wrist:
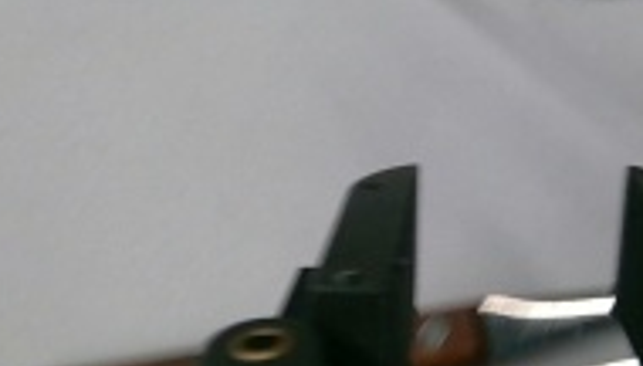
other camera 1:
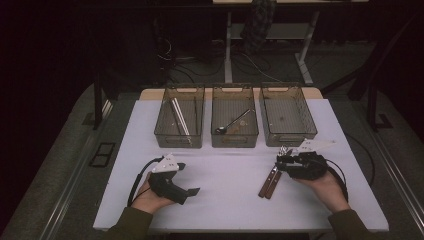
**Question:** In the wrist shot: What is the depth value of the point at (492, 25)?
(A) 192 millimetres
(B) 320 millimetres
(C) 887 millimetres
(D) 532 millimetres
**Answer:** A

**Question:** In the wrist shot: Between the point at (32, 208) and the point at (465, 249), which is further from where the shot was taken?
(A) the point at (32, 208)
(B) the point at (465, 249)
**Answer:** A

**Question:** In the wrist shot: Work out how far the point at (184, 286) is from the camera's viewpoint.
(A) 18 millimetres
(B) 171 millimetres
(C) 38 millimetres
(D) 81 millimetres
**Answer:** B

